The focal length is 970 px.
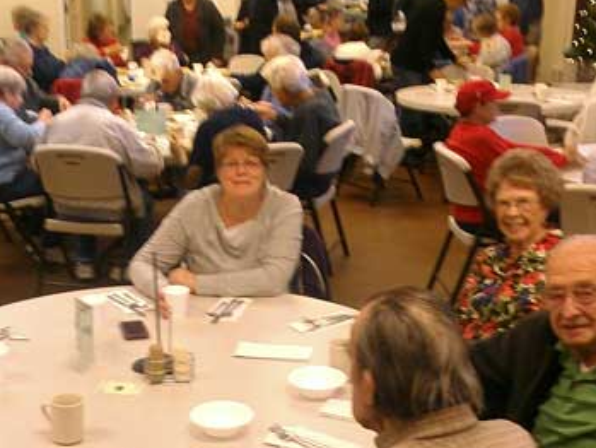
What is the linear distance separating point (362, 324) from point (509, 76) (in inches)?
267

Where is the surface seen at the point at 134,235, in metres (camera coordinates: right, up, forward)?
(-0.85, -0.06, 4.97)

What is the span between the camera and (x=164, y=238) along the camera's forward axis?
3.21 m

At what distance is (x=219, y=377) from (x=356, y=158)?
4.83 m

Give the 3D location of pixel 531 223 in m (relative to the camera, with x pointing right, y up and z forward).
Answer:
(0.72, 0.00, 3.03)

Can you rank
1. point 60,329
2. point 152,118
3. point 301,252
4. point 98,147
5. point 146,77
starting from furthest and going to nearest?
point 146,77
point 152,118
point 98,147
point 301,252
point 60,329

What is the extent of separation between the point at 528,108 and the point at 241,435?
5.19 meters

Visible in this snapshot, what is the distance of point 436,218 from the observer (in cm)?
692

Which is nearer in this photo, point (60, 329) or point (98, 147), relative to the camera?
point (60, 329)

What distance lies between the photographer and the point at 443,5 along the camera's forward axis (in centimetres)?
856

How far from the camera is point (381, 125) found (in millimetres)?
6910

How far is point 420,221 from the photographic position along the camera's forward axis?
6821mm

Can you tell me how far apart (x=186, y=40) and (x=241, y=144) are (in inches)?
250

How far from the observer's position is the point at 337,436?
2.13 metres

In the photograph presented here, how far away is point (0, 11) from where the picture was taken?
11456 mm

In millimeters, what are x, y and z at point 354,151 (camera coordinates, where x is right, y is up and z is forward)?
(387, 501, 6758)

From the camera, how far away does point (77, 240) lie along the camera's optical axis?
5.36 metres

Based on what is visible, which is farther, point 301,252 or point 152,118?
point 152,118

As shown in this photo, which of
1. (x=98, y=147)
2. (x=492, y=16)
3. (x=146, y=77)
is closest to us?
(x=98, y=147)

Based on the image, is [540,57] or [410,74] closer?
[410,74]

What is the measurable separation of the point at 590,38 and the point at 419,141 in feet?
11.4

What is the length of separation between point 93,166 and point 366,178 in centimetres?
379

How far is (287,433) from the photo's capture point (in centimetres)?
212
